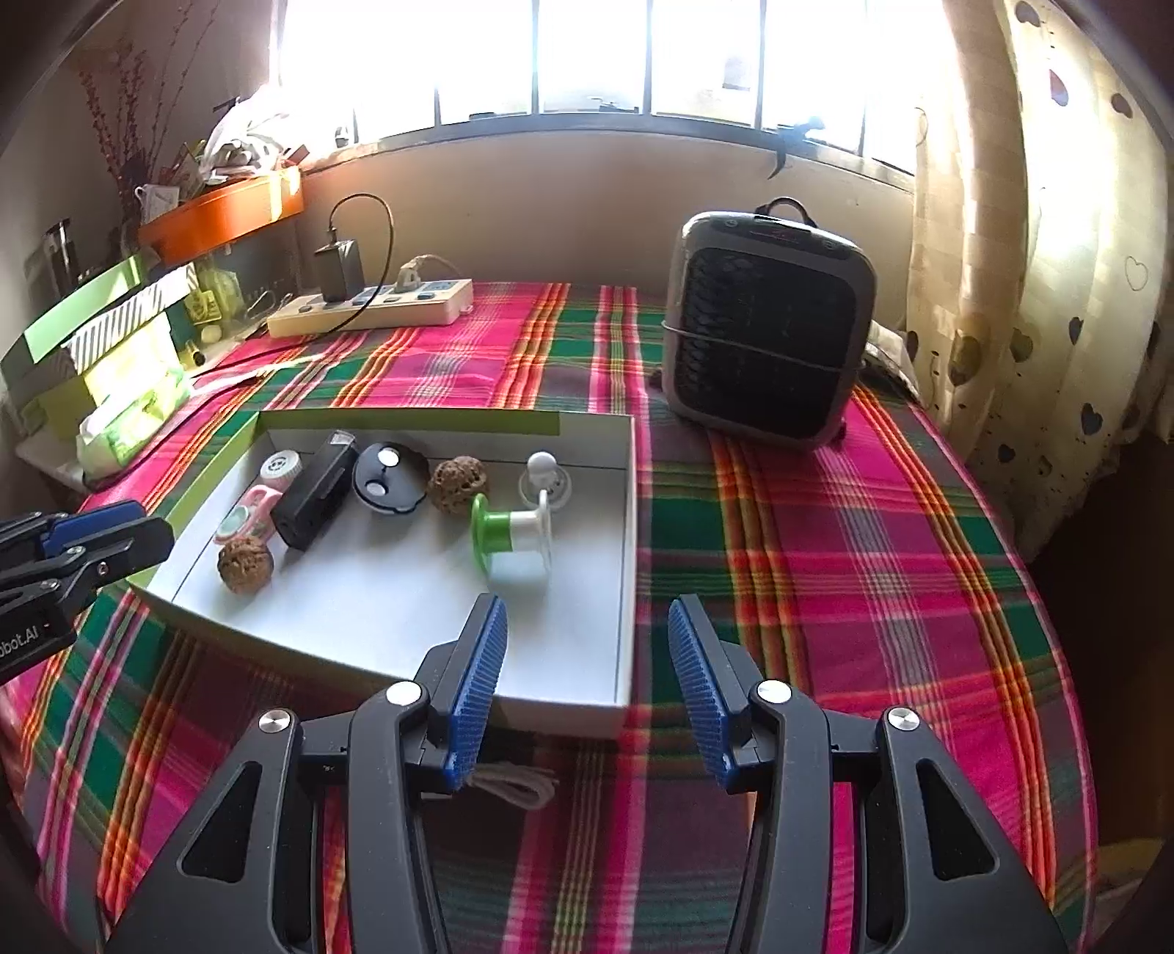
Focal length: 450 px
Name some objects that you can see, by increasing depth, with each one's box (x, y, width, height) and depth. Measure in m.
- white cable: [469, 762, 88, 49]; 0.123 m
- white cardboard box: [133, 409, 503, 329]; 0.175 m
- green and white spool: [470, 490, 82, 85]; 0.179 m
- white suction cup hook: [518, 451, 54, 60]; 0.198 m
- black rectangular device: [271, 431, 87, 120]; 0.200 m
- black rectangular device: [663, 212, 212, 237]; 0.212 m
- round black plastic object: [352, 442, 78, 73]; 0.213 m
- black power adapter: [313, 230, 52, 72]; 0.387 m
- white power strip: [267, 279, 206, 59]; 0.390 m

